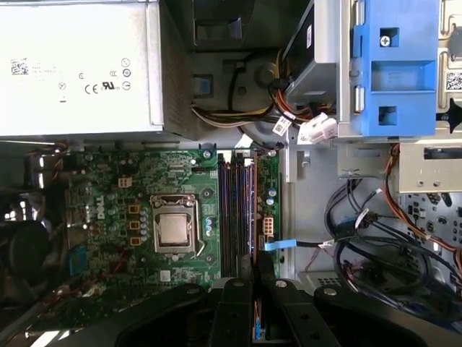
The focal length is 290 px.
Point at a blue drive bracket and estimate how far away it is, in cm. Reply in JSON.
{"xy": [395, 41], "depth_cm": 16.0}
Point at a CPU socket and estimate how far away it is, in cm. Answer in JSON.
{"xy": [175, 211], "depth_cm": 31.9}
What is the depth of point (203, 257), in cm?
32.7
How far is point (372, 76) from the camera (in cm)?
16.4
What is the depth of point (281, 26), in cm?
23.9
